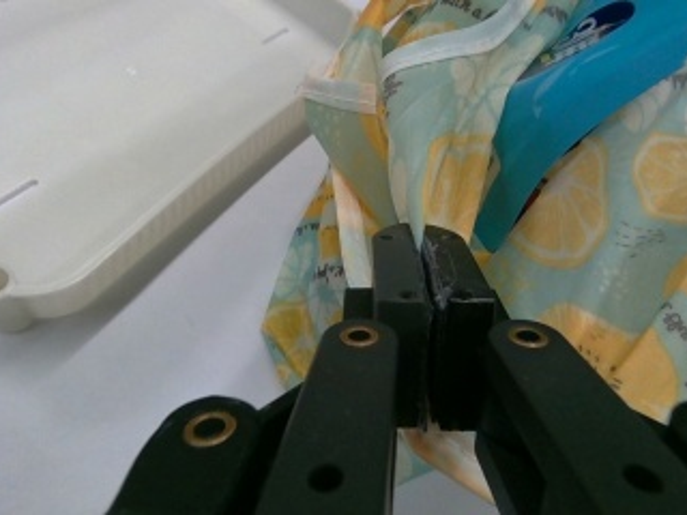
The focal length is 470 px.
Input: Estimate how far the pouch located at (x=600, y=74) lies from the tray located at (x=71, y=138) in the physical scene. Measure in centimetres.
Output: about 26.8 cm
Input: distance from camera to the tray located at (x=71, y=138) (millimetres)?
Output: about 271 mm
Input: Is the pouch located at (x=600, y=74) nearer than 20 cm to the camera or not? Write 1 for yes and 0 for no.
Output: 1
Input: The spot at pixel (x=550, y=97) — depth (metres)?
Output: about 0.134 m
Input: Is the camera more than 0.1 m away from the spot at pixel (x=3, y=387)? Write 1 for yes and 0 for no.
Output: 1
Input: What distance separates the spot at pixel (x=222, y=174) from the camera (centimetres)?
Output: about 26.9 cm
